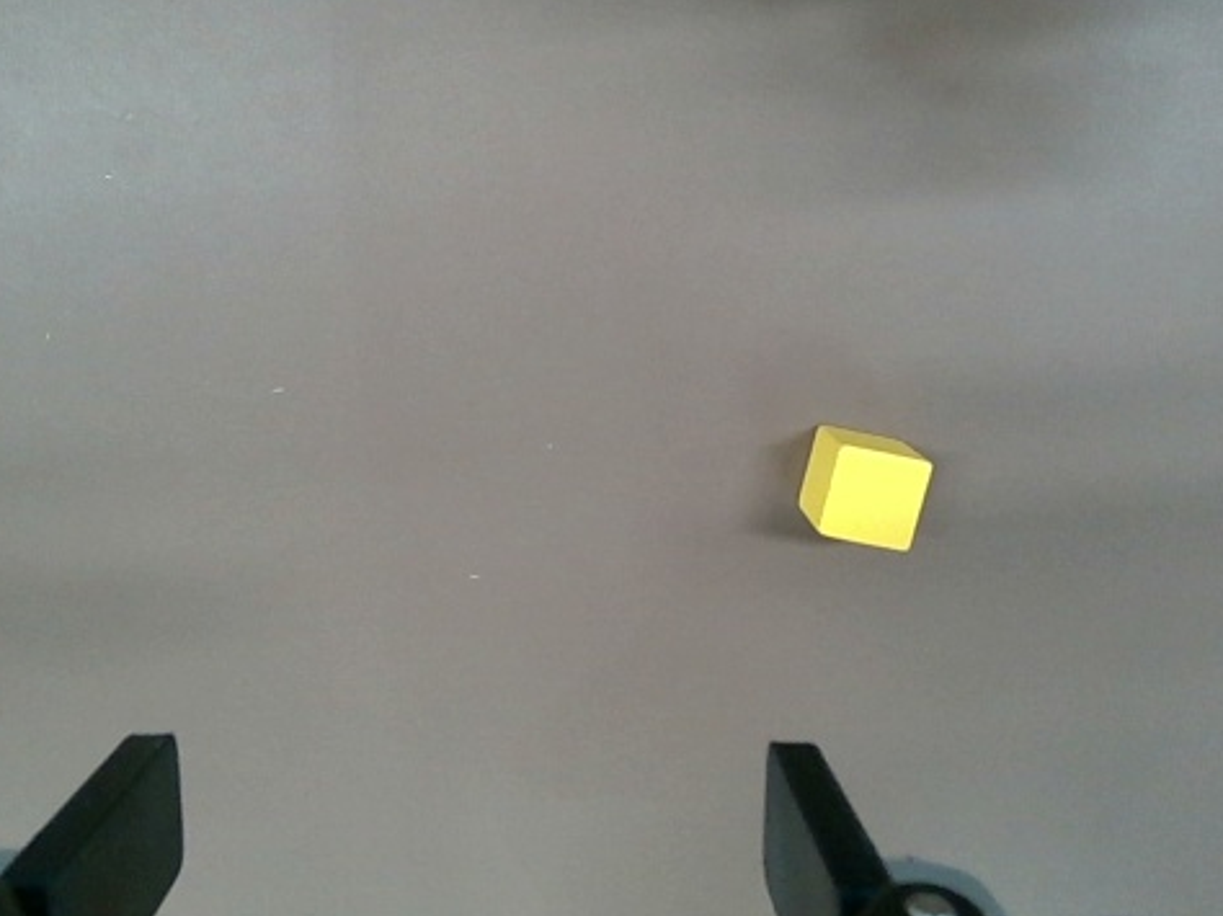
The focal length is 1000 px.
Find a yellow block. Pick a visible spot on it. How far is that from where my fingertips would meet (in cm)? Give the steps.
Where the fingertips would meet: pixel (482, 767), depth ≈ 16.4 cm
Yellow block: pixel (865, 483), depth ≈ 51.1 cm
Forward = object depth - fingertip depth = 51.1 - 16.4 = 34.7 cm
Right of the fingertips ≈ 17.3 cm
Down from the fingertips ≈ -1.9 cm
Distance = √(forward² + right² + down²) = √(34.7² + 17.3² + (-1.9)²) = 38.8 cm
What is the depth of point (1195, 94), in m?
0.516
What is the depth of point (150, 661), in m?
0.596
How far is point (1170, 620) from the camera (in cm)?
57.8
